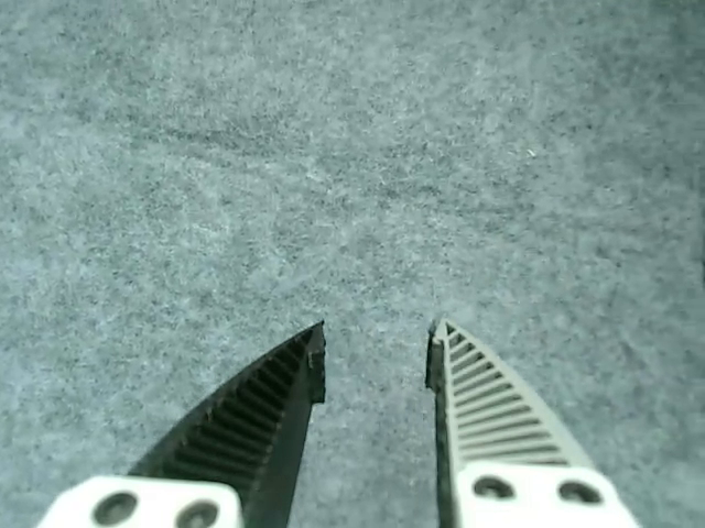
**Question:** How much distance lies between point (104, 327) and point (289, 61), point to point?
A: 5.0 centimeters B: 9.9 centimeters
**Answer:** B

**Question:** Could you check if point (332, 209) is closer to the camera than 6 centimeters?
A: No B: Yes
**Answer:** A

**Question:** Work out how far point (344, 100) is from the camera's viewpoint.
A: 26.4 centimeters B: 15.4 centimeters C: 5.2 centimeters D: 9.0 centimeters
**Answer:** B

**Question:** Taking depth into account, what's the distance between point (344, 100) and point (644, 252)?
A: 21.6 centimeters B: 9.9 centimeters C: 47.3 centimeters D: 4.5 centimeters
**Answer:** B

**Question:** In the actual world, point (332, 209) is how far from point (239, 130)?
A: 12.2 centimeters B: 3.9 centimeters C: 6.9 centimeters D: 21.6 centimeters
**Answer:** B

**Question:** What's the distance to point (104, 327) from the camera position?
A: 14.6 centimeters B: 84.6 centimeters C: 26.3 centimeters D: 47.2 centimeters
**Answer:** A

